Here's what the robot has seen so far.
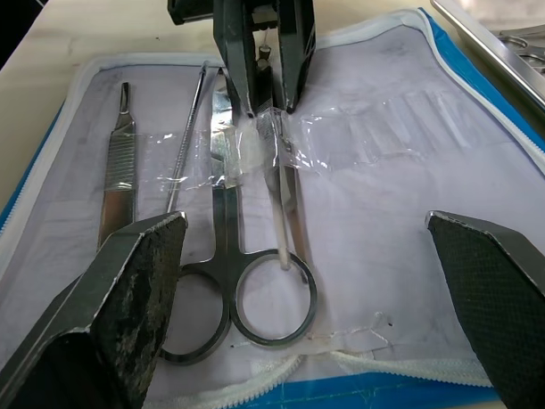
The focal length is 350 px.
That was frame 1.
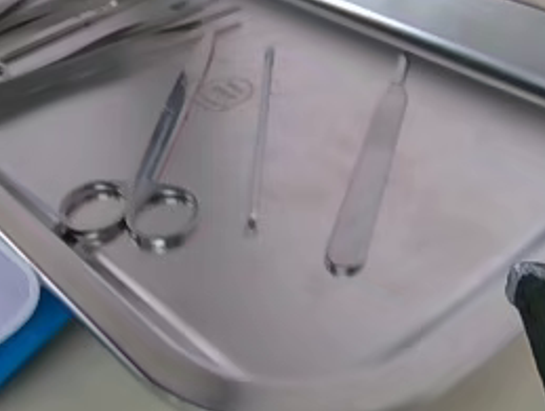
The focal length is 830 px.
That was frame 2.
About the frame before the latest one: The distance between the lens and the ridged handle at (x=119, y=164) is 0.127 metres.
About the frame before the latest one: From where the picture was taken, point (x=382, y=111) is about 0.139 metres away.
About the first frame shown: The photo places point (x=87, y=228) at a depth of 0.110 metres.
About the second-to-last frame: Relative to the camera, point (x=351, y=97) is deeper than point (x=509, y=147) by 0.022 metres.
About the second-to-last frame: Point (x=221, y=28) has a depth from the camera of 0.148 metres.
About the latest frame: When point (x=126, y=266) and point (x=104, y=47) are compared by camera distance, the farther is point (x=104, y=47).
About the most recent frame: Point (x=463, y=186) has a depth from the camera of 0.270 metres.
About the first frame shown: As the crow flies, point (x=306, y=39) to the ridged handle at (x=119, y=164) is 0.088 metres.
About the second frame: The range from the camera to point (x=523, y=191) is 0.268 metres.
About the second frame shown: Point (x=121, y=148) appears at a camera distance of 0.295 metres.
